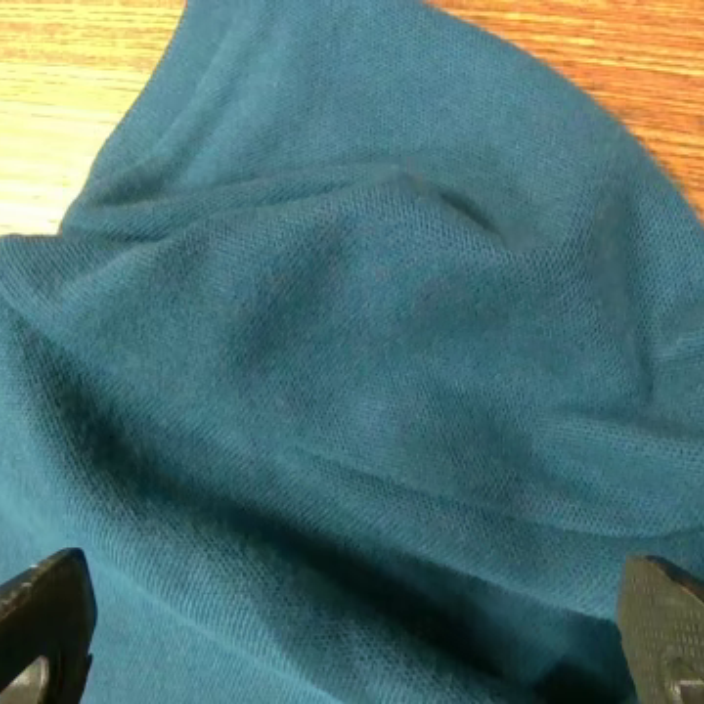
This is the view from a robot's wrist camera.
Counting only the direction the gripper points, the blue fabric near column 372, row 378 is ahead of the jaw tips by 58 mm.
